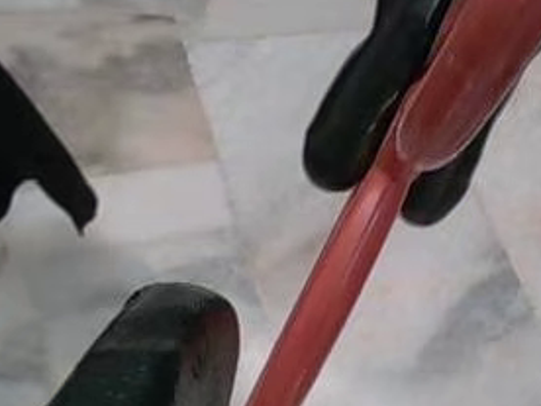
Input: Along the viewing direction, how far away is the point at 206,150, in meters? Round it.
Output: 1.09 m
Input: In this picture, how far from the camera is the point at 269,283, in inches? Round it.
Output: 38 in
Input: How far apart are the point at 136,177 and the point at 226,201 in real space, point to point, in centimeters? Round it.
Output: 13 cm
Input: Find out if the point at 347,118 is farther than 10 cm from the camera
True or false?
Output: true
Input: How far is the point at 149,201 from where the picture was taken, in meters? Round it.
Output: 1.07 m
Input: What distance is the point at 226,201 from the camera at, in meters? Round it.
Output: 1.05 m
